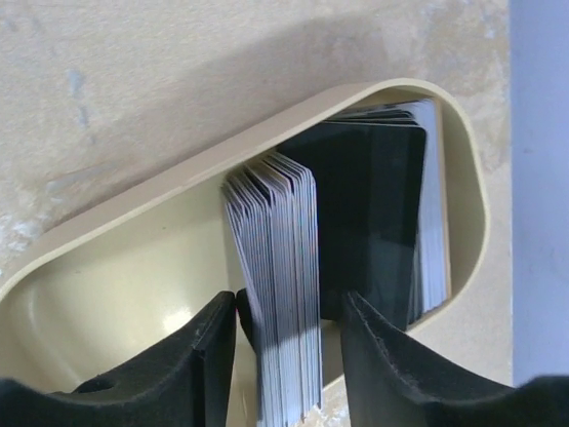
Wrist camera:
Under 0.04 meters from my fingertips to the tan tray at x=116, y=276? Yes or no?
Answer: no
